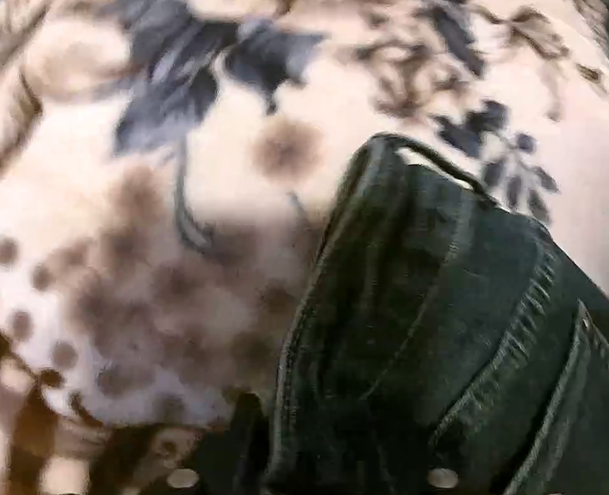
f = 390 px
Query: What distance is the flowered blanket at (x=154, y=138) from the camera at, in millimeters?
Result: 134 millimeters.
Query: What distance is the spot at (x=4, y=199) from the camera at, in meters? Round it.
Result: 0.12 meters.
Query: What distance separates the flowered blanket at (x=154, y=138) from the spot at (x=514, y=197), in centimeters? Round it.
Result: 16 centimeters.
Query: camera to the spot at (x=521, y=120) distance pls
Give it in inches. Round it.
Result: 7 inches.
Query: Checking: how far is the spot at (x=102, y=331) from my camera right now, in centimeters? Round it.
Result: 11 centimeters.
